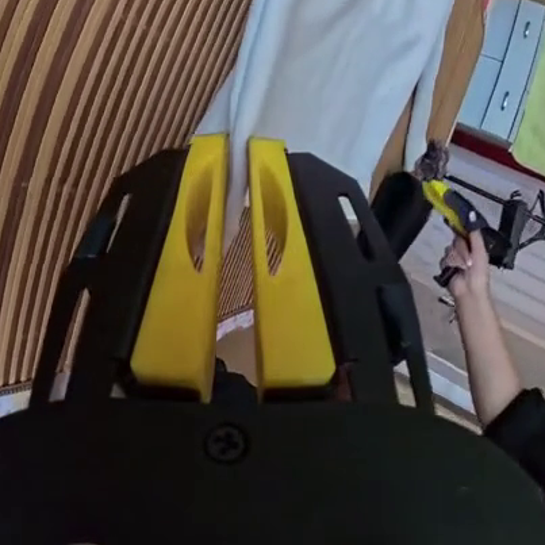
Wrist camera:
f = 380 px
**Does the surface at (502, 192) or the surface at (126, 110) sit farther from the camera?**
The surface at (502, 192).

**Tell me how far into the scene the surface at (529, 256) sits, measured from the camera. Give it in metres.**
Depth: 2.4 metres.

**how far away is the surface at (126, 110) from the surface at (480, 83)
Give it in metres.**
Close to 2.4 metres.

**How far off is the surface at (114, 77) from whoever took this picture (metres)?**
It's about 0.2 metres away.

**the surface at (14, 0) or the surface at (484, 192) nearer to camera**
The nearer one is the surface at (14, 0).

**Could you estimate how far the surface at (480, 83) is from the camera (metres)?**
Roughly 1.9 metres from the viewpoint.

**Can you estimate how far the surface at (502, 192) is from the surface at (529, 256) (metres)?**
About 0.5 metres, straight-line.

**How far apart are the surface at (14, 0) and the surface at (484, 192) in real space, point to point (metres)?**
Estimated: 2.8 metres.

